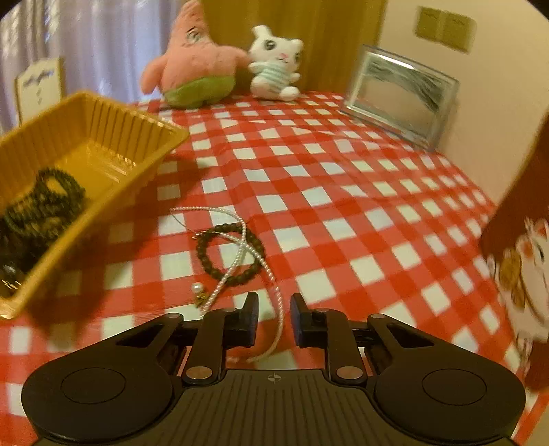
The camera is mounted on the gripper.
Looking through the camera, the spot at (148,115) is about 26.1 centimeters away.
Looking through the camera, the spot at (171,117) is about 41.5 centimeters away.
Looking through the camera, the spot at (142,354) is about 5.9 centimeters away.
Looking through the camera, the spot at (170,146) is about 24.1 centimeters away.
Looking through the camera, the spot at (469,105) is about 35.2 centimeters away.
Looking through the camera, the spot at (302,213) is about 26.5 centimeters away.
